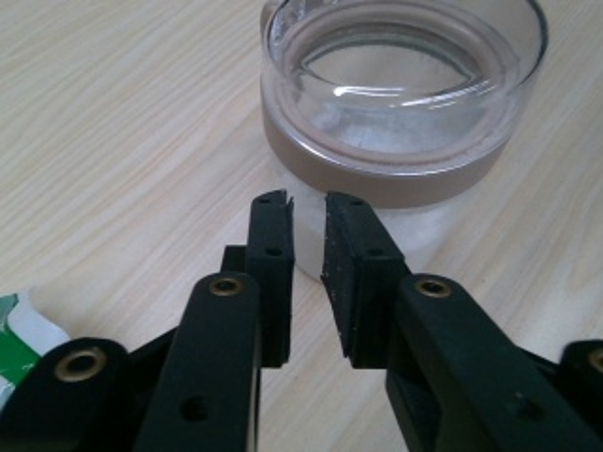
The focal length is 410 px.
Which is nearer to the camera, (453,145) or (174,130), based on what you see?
(453,145)

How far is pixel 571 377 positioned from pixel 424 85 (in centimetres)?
11.9

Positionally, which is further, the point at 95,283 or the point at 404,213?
the point at 95,283

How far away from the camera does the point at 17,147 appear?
0.234 meters

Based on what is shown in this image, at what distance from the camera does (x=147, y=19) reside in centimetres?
29.2

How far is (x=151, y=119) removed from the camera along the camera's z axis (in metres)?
0.243

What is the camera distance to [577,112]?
24.2 cm

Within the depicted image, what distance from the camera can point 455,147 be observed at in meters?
0.116

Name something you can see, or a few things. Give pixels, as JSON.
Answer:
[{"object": "jar", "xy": [398, 121]}]

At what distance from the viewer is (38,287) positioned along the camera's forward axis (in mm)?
191

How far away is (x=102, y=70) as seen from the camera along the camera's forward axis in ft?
0.874

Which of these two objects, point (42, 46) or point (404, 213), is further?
point (42, 46)

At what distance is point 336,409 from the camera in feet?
0.541

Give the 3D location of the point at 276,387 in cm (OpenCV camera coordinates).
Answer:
(-1.1, 6.7, 16.9)

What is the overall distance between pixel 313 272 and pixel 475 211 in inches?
3.57

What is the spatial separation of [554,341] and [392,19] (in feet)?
0.482

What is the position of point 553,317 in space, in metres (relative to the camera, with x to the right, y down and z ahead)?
(0.109, 0.040, 0.184)

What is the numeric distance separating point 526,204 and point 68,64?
29.7cm
